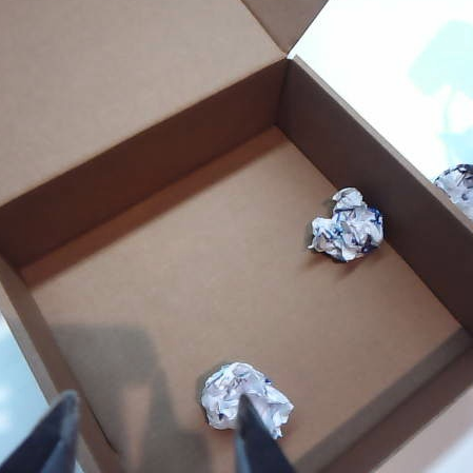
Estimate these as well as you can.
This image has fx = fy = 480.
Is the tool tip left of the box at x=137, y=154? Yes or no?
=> No.
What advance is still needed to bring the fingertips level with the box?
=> 18.4 centimetres.
